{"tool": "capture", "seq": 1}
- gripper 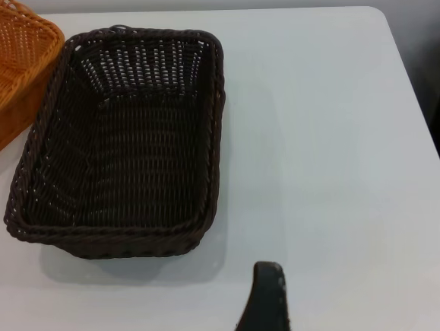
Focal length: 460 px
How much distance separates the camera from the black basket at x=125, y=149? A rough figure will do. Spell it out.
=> Five hundred ninety-one millimetres
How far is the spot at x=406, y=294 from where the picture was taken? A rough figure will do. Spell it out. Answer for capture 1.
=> Four hundred eighty millimetres
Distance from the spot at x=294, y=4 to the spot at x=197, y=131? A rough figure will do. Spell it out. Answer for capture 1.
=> Three hundred forty millimetres
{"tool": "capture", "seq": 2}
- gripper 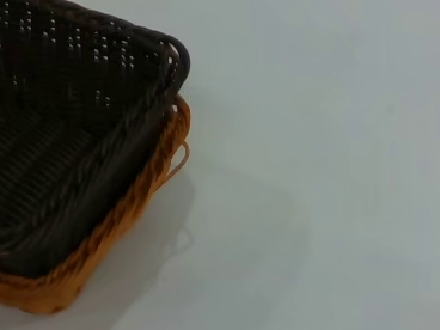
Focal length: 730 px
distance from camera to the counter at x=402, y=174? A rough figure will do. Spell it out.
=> Five hundred ninety-eight millimetres
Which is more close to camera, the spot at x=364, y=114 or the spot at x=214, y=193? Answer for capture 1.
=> The spot at x=214, y=193
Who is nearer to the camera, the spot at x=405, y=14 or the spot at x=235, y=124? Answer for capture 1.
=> The spot at x=235, y=124
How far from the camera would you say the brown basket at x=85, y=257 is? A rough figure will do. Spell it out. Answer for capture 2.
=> Four hundred forty-one millimetres
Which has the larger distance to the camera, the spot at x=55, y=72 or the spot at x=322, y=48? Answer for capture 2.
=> The spot at x=322, y=48
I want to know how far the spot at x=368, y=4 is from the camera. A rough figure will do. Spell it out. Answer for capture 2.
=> Seven hundred twenty-nine millimetres
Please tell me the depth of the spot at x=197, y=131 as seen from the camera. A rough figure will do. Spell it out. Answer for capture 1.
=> Six hundred seven millimetres
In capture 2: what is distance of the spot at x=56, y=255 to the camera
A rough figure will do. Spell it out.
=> Four hundred twenty millimetres
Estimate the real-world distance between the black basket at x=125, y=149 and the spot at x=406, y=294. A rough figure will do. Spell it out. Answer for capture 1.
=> Three hundred sixty-five millimetres
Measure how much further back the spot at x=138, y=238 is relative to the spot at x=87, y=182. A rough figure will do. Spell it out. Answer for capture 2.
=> One hundred thirty-seven millimetres
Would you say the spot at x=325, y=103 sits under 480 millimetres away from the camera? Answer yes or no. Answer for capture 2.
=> No
